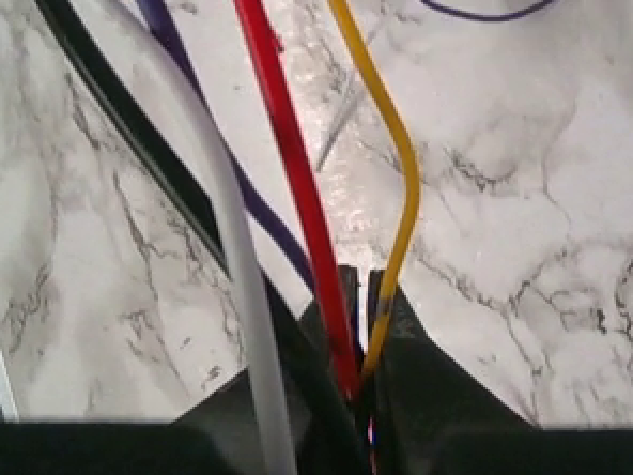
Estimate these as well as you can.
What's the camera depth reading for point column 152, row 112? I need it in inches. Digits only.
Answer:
11.4
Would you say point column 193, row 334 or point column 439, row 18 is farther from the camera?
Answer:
point column 193, row 334
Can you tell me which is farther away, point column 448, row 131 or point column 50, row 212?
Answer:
point column 50, row 212
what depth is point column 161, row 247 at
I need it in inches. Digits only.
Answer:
11.7
